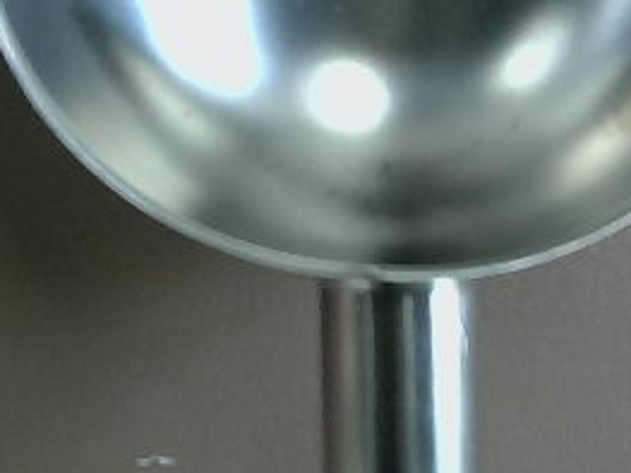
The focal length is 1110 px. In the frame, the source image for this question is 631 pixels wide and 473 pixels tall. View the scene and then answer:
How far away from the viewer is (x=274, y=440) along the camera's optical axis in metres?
0.175

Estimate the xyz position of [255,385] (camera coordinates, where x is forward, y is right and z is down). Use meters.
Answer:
(0.174, -0.009, 0.023)

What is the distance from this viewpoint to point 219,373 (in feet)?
0.572

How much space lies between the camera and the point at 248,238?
0.116m

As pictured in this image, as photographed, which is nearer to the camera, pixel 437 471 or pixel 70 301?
pixel 437 471

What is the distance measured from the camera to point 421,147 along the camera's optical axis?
0.126 meters

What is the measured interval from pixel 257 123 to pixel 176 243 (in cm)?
4.9

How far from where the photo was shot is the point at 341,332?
0.112 meters

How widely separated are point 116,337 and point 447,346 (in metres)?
0.076

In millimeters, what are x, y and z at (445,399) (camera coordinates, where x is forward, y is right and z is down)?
(110, 13, 16)

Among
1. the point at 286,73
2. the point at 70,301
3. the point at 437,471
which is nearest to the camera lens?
the point at 437,471

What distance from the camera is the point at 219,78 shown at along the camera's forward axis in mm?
129

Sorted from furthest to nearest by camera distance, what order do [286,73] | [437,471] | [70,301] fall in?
[70,301]
[286,73]
[437,471]

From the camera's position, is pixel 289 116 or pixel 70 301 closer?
pixel 289 116

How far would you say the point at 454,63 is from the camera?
0.428 ft

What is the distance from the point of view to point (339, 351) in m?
0.113

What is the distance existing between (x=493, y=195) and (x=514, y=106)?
12mm

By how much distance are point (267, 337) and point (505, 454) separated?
42 mm

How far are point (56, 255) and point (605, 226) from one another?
0.290ft

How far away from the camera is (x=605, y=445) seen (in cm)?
17.7

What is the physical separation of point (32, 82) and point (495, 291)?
0.085m

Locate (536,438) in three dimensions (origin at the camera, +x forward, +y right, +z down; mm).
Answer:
(176, 35, 32)

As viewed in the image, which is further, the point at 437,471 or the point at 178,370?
the point at 178,370
